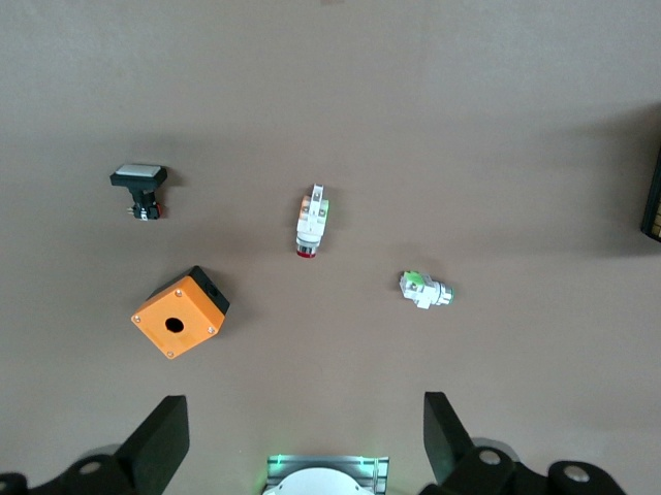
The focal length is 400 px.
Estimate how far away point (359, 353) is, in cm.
56.3
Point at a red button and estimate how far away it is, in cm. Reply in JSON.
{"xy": [311, 222], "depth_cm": 44.6}
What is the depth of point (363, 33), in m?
0.404
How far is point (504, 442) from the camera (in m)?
0.637
